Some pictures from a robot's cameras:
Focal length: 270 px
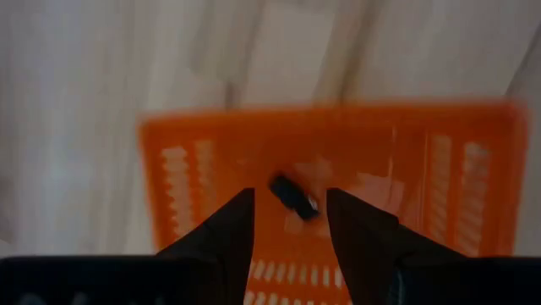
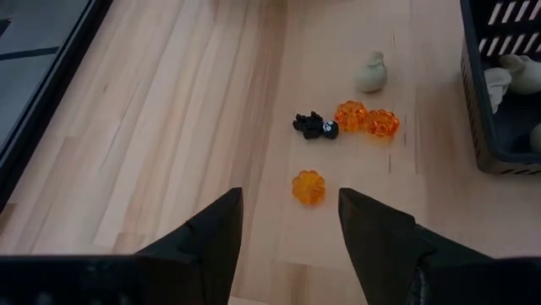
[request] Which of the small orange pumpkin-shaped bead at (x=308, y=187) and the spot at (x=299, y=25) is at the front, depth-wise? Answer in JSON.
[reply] {"answer": "small orange pumpkin-shaped bead at (x=308, y=187)"}
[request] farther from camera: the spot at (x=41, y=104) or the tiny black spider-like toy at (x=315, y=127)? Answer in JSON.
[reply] {"answer": "spot at (x=41, y=104)"}
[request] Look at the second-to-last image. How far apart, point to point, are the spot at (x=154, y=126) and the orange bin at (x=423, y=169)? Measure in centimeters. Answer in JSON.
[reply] {"answer_cm": 14.2}
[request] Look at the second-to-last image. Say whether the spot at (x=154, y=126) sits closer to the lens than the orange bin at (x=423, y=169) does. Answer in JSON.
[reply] {"answer": true}
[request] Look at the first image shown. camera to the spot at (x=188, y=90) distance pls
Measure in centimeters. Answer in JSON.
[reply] {"answer_cm": 17.8}
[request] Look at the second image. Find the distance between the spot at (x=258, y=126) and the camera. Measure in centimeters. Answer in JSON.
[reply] {"answer_cm": 23.1}
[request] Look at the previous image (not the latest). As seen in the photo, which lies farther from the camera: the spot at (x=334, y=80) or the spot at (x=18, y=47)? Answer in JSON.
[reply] {"answer": "spot at (x=18, y=47)"}
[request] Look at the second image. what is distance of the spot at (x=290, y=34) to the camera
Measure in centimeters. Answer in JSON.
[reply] {"answer_cm": 26.6}
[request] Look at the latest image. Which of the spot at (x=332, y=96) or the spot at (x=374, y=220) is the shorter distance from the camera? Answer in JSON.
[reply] {"answer": "spot at (x=374, y=220)"}
